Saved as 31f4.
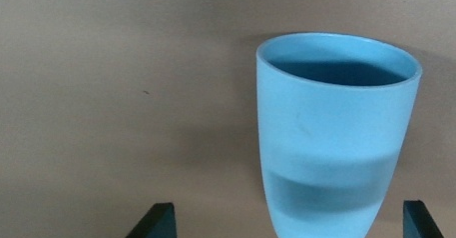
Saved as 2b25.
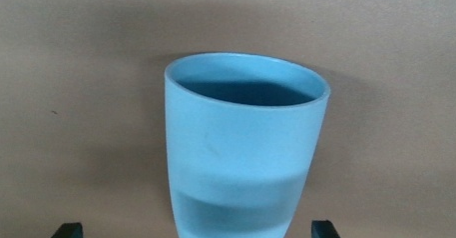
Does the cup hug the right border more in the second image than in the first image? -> no
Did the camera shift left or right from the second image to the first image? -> left
